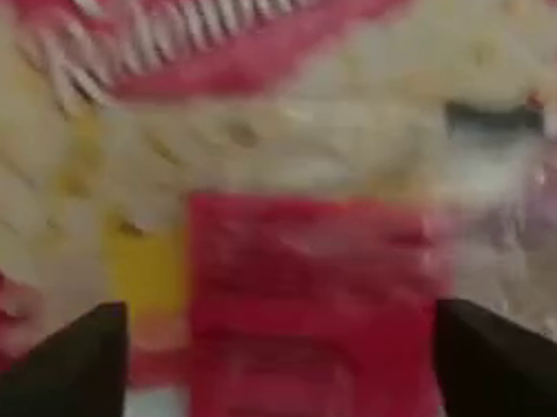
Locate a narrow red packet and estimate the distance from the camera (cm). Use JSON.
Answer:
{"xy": [309, 382], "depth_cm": 11.3}

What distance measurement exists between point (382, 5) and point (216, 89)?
3.1cm

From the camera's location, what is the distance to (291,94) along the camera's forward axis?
0.117m

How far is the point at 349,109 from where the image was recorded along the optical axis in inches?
4.68

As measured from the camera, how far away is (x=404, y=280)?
0.113 metres

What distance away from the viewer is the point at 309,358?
112mm

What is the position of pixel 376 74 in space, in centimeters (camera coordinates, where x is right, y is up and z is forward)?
(1.6, 2.2, 11.9)

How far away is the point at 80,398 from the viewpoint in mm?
77

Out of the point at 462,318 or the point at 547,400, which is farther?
the point at 462,318

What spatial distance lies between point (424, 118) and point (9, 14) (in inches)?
2.74

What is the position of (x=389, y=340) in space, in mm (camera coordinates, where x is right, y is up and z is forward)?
(17, -20, 113)

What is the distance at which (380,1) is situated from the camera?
119 mm

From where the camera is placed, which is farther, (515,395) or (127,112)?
(127,112)

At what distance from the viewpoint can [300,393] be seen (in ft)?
0.370

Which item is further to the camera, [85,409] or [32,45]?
[32,45]

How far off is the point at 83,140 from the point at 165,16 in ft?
0.078

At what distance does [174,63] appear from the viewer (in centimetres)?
11.4
